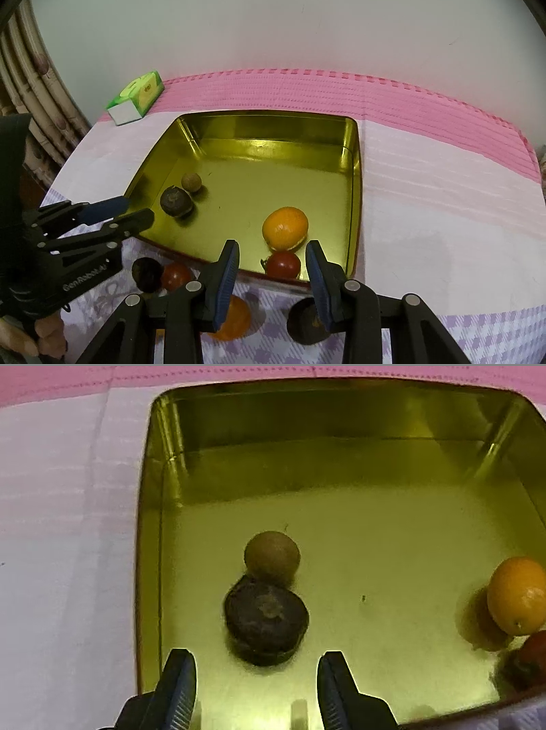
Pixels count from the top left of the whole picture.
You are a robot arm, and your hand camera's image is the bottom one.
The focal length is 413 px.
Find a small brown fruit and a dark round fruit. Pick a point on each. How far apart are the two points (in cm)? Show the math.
Small brown fruit: at (271, 555), depth ~ 18.4 cm
Dark round fruit: at (266, 624), depth ~ 16.4 cm
Offset across the image ~ 2.8 cm
Depth offset = 18.4 - 16.4 = 2.0 cm
Straight-line distance = sqrt(offset across the image**2 + depth offset**2) = sqrt(2.8**2 + 2.0**2) = 3.4 cm
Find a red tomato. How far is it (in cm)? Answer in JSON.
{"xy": [544, 657], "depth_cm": 15.3}
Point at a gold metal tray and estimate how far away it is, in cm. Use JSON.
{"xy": [179, 423], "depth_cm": 22.0}
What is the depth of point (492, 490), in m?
0.233
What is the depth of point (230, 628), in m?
0.166
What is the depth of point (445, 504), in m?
0.227
